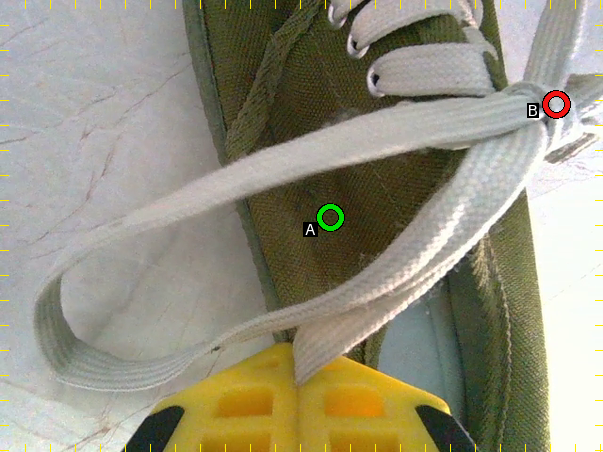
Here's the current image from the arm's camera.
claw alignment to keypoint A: 1 cm to the right; 3 cm up
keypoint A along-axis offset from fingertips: 3 cm
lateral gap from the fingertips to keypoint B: 4 cm to the right
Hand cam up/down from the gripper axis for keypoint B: Up
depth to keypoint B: 6 cm
